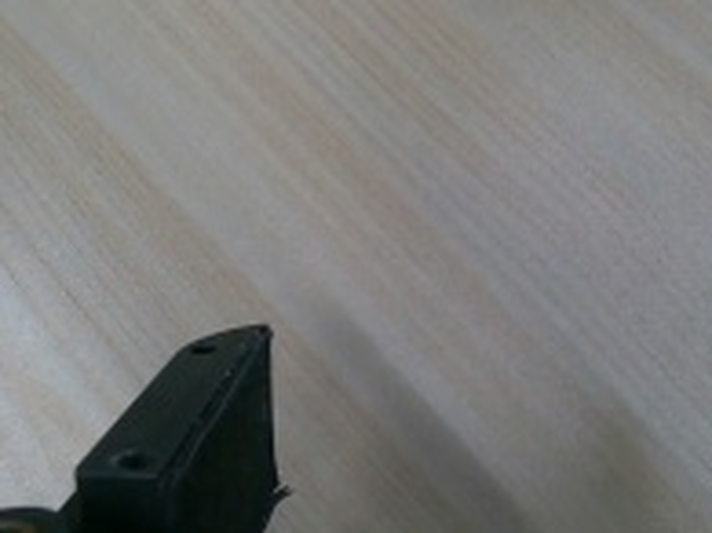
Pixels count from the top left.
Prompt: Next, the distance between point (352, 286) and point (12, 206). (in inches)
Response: 2.3 inches

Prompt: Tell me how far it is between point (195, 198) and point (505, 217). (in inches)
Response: 2.0 inches

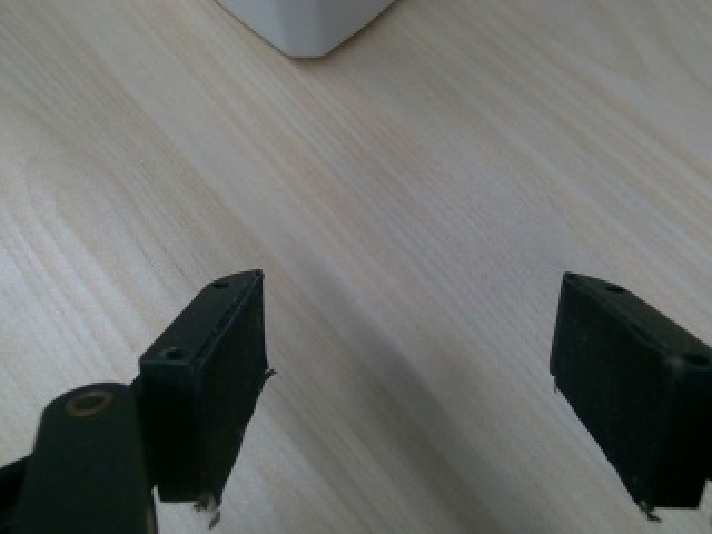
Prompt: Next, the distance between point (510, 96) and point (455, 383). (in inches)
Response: 3.7 inches

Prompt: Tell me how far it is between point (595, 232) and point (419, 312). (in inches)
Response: 2.4 inches

